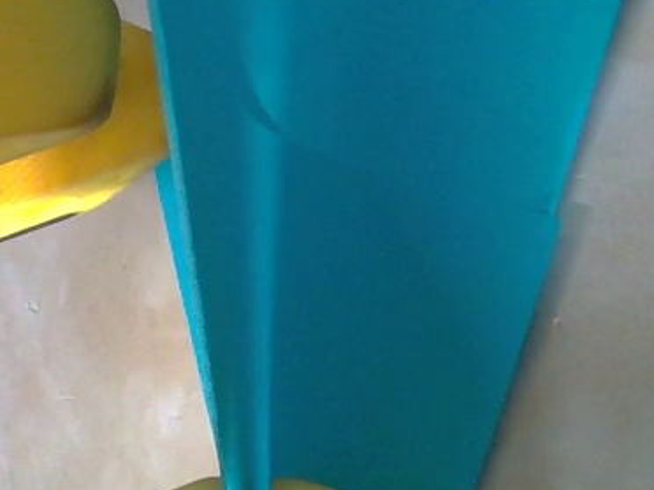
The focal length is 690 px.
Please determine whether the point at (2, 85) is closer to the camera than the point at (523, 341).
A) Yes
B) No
A

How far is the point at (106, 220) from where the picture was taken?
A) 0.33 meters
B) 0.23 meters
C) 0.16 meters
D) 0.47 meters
C

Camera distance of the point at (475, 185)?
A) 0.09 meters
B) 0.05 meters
A

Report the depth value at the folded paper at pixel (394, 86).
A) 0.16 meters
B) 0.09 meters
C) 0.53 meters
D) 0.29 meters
B

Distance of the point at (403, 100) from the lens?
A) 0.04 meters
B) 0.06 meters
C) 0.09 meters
C

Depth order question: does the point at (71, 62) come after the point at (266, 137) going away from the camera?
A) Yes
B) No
B

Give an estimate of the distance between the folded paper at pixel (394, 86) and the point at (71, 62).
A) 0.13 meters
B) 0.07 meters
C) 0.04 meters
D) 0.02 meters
C

